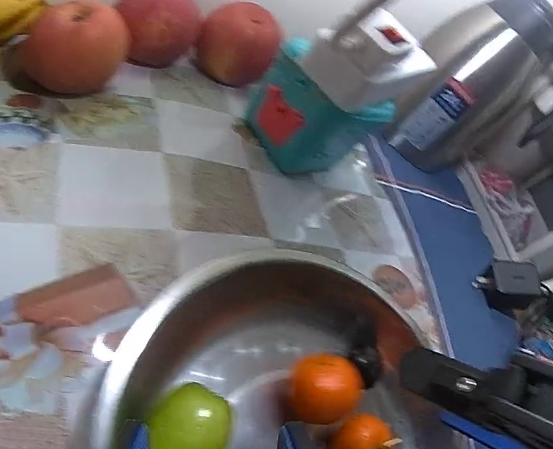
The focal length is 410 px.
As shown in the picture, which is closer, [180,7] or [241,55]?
[180,7]

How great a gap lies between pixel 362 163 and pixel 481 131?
18.8 centimetres

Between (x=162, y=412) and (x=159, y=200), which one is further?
(x=159, y=200)

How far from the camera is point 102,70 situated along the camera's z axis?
0.244 m

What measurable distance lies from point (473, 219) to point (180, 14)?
42.5 cm

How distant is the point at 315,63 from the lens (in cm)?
24.5

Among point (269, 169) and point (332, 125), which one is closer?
point (332, 125)

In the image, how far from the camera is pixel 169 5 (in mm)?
286

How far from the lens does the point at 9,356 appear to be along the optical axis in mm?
147

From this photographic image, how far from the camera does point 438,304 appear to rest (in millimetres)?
347

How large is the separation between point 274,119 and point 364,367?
0.188 meters

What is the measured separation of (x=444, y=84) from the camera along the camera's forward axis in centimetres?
40.8

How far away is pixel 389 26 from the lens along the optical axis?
8.95 inches

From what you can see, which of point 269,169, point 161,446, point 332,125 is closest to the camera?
point 161,446

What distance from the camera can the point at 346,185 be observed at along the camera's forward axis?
0.361m

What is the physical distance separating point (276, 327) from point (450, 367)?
11.6 centimetres

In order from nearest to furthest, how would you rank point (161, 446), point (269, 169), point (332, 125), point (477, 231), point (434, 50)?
1. point (161, 446)
2. point (332, 125)
3. point (269, 169)
4. point (434, 50)
5. point (477, 231)

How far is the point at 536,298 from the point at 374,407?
0.928 ft

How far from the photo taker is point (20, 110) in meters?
0.224

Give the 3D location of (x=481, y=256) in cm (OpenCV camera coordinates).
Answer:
(25.7, 2.6, 46.3)

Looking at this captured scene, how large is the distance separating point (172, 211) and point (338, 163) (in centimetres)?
18.7

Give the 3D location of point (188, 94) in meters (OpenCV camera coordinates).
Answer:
(-0.068, -0.109, 0.319)

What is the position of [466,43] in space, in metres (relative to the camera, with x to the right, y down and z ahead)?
(0.217, -0.215, 0.395)
